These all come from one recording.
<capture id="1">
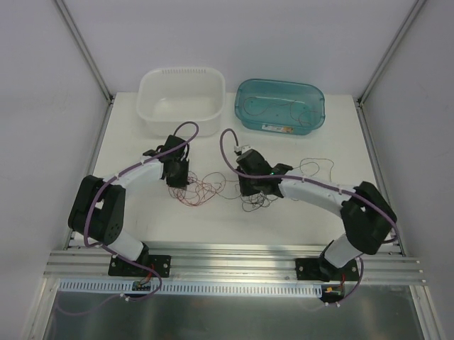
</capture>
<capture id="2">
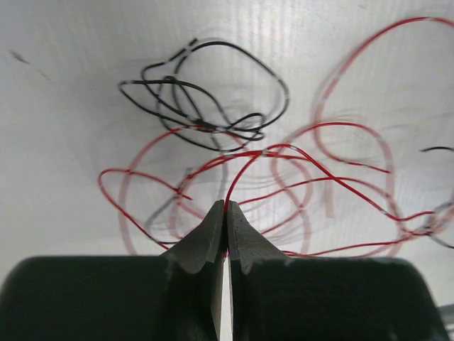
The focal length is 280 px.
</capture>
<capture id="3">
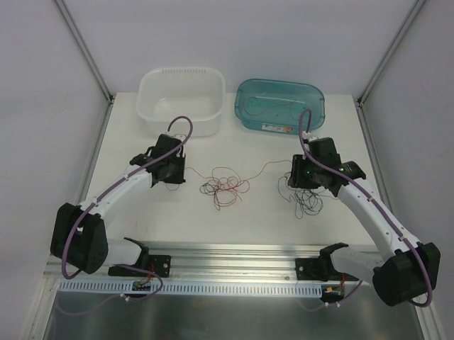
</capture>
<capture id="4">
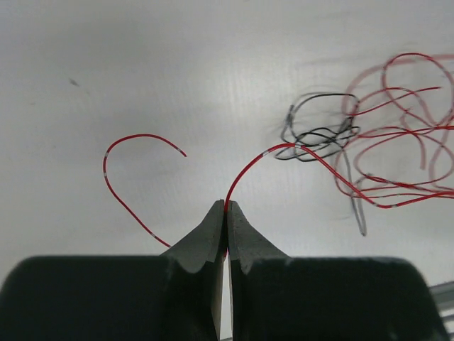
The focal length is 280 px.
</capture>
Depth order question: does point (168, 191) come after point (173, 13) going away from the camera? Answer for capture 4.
Yep
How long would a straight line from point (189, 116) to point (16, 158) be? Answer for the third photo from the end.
Around 93 mm
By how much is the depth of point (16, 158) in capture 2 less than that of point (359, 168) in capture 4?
102 mm
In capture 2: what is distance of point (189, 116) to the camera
Around 144 mm
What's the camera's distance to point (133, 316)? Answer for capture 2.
Around 30 mm
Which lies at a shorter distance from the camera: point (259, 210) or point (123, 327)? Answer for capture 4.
Point (123, 327)
